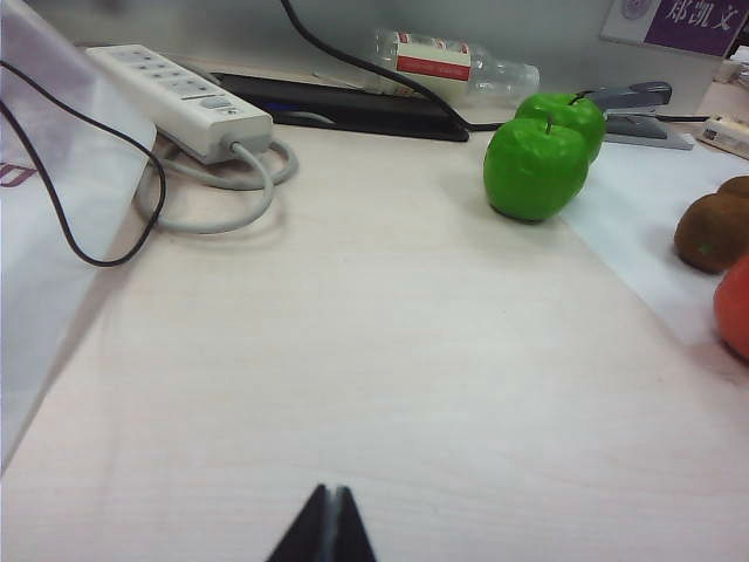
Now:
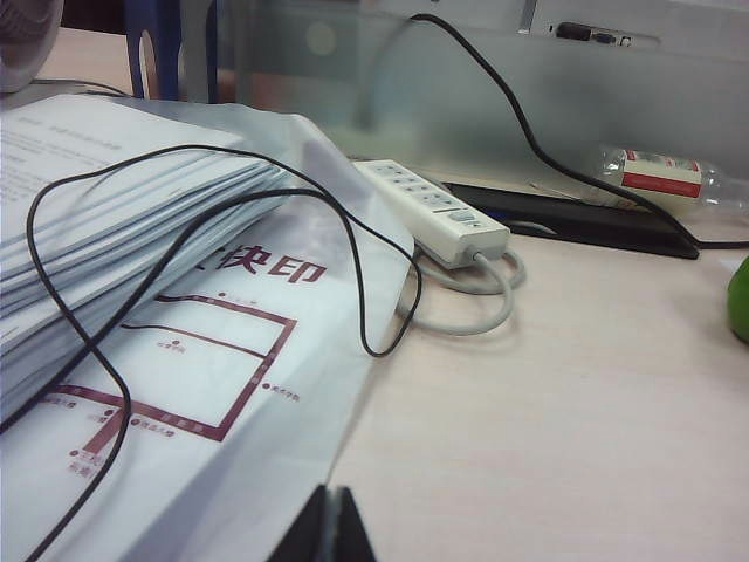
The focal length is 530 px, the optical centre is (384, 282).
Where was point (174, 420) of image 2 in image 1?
out of view
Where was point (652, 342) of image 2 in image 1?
[416, 221]
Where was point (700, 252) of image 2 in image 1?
[470, 134]
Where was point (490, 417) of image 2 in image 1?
[244, 313]
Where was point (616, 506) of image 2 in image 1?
[364, 376]
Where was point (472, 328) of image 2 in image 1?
[227, 224]
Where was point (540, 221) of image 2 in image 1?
[317, 111]
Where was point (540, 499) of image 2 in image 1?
[288, 384]
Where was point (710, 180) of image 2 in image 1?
[479, 63]
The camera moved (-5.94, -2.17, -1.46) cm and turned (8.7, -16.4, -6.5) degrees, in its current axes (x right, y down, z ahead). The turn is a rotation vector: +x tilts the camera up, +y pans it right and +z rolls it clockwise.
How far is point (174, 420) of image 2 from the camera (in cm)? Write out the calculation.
In image 1: out of view, so can't triangulate
Estimated depth ≈ 25.6 cm
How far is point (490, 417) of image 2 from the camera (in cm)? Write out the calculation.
In image 1: (244, 313)
Lens distortion: small
Without the rotation = (244, 313) rotated by (-8.7, 16.4, 6.5) degrees = (391, 386)
Disparity in x = 391 - 490 = -99 px
Pixels from centre = 391 - 384 = 7 px
Depth = (focal length · move right - pixels from centre · move ahead) / disparity = (530 · (-5.94) - 7 · (-1.46)) / (-99) = (-3148.2 - (-10.22)) / (-99) = -3137.98 / (-99) = 31.7 cm
